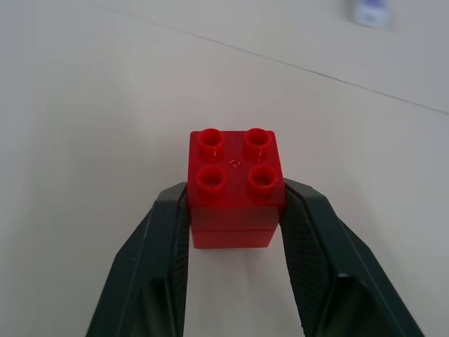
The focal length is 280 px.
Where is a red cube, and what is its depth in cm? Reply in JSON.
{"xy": [233, 185], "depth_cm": 8.6}
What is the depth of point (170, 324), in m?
0.06
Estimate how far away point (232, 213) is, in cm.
8.6
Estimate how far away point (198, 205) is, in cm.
8.3
